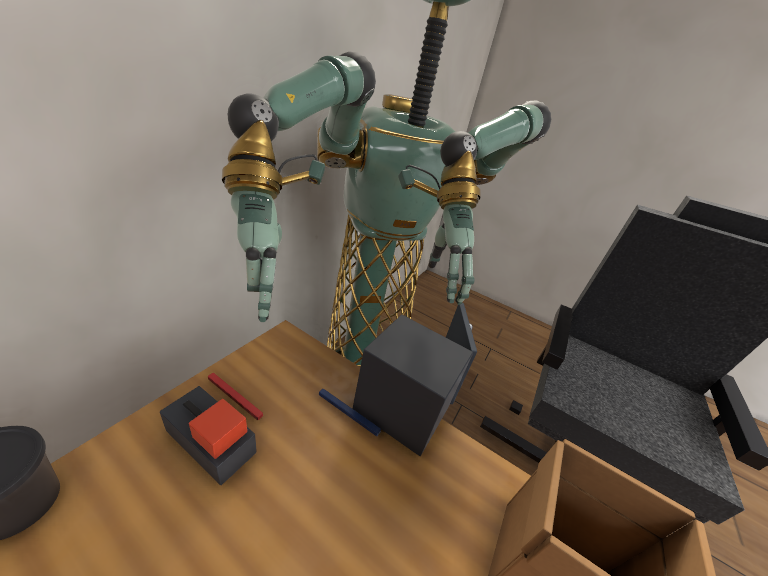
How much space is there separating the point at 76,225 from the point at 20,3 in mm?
326

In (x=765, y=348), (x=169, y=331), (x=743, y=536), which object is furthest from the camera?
(x=765, y=348)

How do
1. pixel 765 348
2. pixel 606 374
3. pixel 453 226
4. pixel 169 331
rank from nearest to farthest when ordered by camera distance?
1. pixel 453 226
2. pixel 169 331
3. pixel 606 374
4. pixel 765 348

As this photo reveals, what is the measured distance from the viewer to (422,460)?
51.6 cm

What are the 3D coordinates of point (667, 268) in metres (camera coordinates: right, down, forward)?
(0.914, -0.063, 1.031)

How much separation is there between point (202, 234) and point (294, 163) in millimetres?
348

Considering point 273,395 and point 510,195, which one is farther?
point 510,195

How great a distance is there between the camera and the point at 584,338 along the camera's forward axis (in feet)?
4.119

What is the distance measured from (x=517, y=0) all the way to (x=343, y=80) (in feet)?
6.324

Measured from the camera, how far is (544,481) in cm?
36.1

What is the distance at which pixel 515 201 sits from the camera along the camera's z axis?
6.872 feet

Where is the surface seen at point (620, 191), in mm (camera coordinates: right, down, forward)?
(1321, -539, 1786)

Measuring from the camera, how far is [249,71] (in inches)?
29.37

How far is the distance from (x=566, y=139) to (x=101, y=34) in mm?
2034

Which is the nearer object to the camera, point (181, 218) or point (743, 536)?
point (181, 218)

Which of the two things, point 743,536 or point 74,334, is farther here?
point 743,536

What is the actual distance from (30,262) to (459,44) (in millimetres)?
1768

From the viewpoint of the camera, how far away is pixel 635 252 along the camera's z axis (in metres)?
1.059

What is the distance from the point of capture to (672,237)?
0.994 metres

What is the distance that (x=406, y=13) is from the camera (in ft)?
3.662

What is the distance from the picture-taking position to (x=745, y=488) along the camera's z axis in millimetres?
1467

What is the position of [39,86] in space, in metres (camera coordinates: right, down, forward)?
(-0.527, -0.308, 0.489)

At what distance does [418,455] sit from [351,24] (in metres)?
1.134
